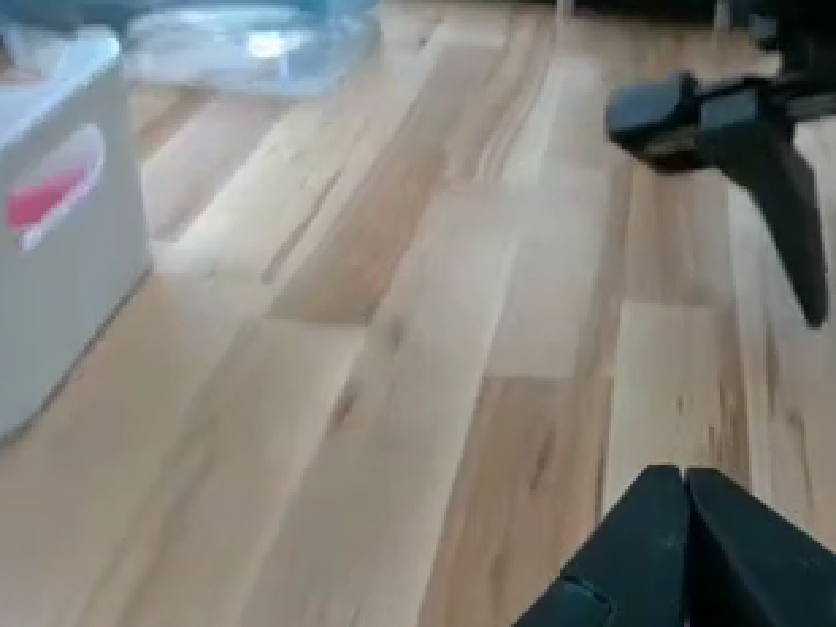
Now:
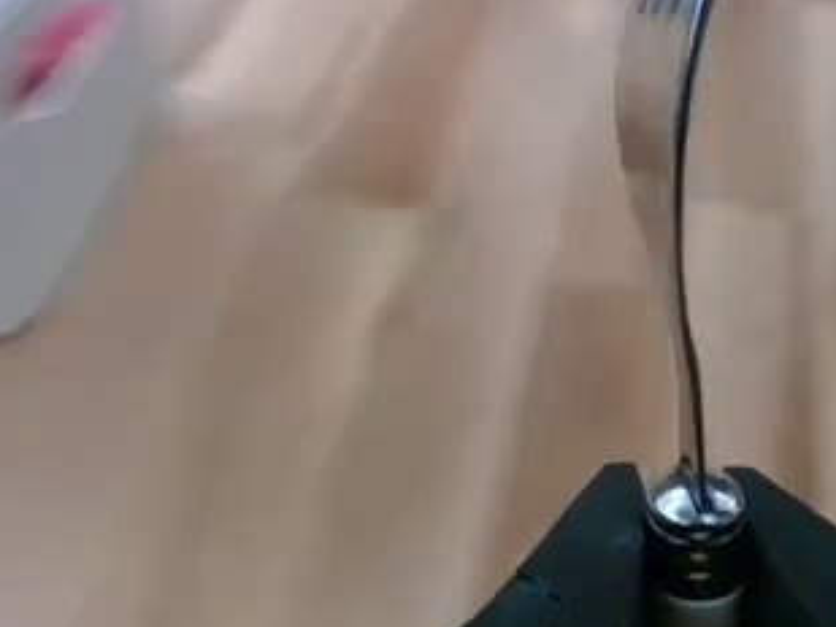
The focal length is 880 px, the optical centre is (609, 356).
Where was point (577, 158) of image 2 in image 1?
[517, 277]
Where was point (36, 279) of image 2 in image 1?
[17, 392]
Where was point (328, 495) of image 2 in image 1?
[273, 560]
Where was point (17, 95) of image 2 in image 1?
[19, 220]
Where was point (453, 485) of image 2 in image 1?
[392, 545]
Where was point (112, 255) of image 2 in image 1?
[90, 377]
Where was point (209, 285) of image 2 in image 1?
[176, 395]
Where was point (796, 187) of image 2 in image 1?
[719, 288]
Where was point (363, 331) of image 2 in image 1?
[315, 423]
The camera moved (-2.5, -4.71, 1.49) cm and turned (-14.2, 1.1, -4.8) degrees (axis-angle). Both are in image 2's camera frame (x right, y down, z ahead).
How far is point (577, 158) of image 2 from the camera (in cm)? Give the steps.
Same point in image 1: (517, 277)
Lens distortion: small
Corrected for the turn = (517, 277) rotated by (14.2, -1.1, 4.8) degrees = (511, 38)
Parallax in y = 38 - 158 = -120 px
Pixels from centre = 38 - 356 = -318 px
Depth = (focal length * move down - pixels from centre * move ahead) / parallax = (880 * (-4.71) - (-318) * 1.49) / (-120) = (-4144.8 - (-473.82)) / (-120) = -3670.98 / (-120) = 30.6 cm
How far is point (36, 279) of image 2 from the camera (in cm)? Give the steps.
Same point in image 1: (17, 392)
Lens distortion: small
Corrected for the turn = (17, 392) rotated by (14.2, -1.1, 4.8) degrees = (-17, 117)
Parallax in y = 117 - 279 = -162 px
Pixels from centre = 117 - 356 = -239 px
Depth = (focal length * move down - pixels from centre * move ahead) / parallax = (880 * (-4.71) - (-239) * 1.49) / (-162) = (-4144.8 - (-356.11)) / (-162) = -3788.69 / (-162) = 23.4 cm
